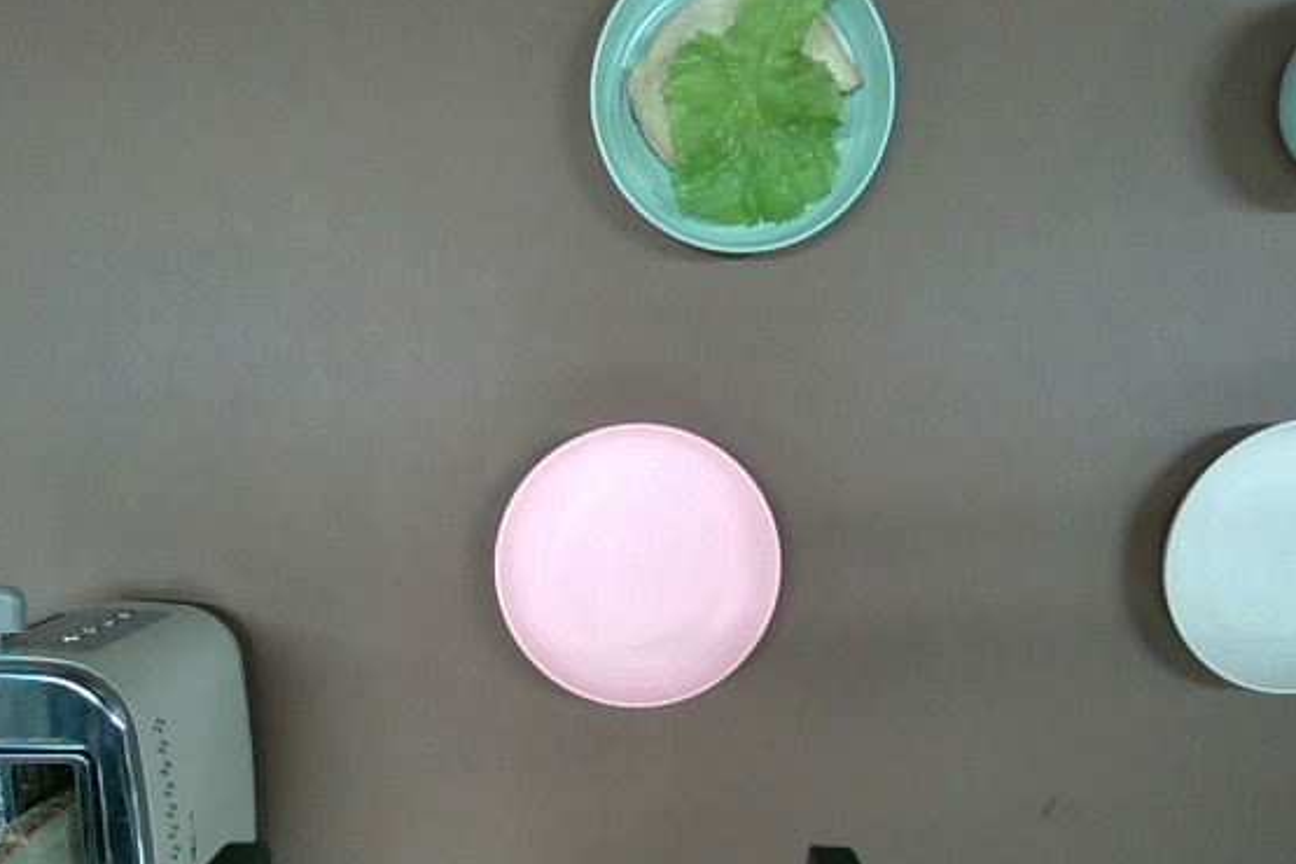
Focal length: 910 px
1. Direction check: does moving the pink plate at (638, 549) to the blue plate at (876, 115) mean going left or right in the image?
right
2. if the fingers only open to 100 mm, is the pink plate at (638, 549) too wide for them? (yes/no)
yes
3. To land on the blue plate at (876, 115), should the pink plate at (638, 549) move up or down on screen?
up
